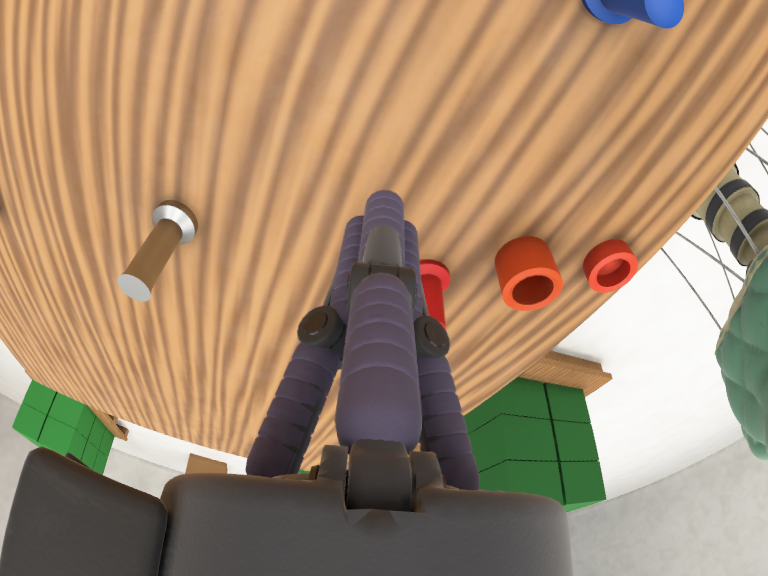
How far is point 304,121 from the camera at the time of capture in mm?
223

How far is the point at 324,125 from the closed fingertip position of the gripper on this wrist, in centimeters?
13.7

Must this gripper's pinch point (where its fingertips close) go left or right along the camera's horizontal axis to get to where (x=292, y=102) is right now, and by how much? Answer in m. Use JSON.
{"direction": "left", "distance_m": 0.059}

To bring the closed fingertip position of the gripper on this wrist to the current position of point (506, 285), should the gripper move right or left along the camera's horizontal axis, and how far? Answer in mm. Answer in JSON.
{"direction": "right", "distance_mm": 97}

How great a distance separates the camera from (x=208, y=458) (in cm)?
393.6

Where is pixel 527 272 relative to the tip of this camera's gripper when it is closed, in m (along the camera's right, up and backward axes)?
(0.110, -0.006, -0.134)

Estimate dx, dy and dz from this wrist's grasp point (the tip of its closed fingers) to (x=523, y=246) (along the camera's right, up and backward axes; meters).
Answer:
(0.114, 0.016, -0.150)

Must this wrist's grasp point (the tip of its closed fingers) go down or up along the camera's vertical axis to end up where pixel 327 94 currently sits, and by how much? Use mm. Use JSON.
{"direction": "up", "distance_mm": 105}

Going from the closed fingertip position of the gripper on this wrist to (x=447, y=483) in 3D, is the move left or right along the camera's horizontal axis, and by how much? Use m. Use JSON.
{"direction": "right", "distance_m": 0.017}

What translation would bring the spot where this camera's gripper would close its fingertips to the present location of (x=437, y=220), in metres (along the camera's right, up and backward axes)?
(0.043, 0.035, -0.151)

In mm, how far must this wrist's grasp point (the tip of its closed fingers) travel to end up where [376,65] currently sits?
134

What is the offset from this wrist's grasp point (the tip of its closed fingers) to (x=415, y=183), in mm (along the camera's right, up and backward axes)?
(24, 58, -127)

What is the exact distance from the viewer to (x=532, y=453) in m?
1.458

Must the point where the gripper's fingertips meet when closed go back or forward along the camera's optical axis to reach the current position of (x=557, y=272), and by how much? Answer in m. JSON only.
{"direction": "forward", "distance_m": 0.134}

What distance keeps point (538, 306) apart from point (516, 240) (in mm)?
59

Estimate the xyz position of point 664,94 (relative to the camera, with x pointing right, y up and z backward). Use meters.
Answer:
(0.200, 0.138, -0.181)

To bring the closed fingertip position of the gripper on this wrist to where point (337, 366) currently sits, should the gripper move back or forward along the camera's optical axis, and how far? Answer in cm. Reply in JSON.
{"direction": "back", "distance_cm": 2.8}

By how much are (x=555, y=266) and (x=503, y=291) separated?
4.7 centimetres

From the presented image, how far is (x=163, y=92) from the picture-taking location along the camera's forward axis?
0.199 metres
